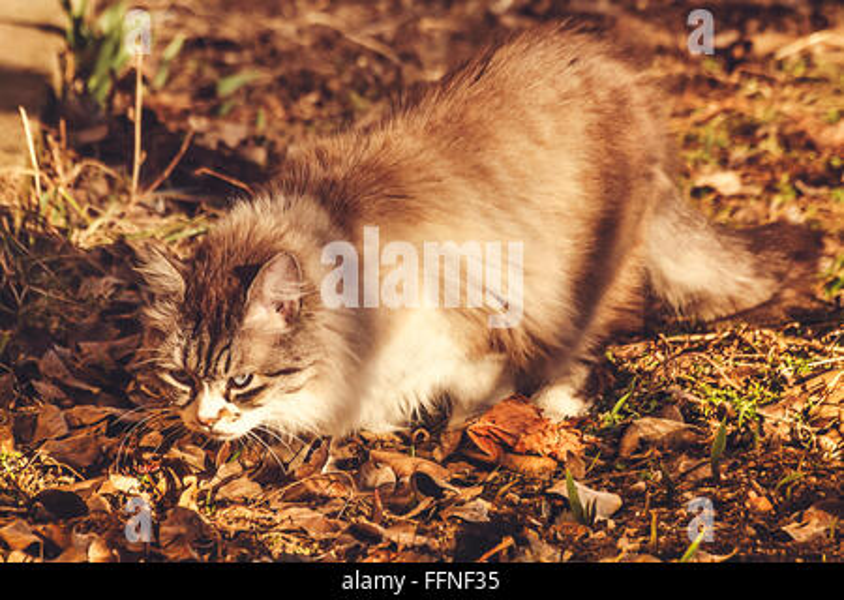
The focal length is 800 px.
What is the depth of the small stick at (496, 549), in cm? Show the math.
Opposite edges: (480, 562), (512, 537)
True size ~ 10.9 cm
Size in pixels = sqrt((512 - 480)**2 + (562 - 537)**2) = 41 px
Depth = focal length * true size / size in pixels = 800 * 10.9 / 41 = 212.7 cm
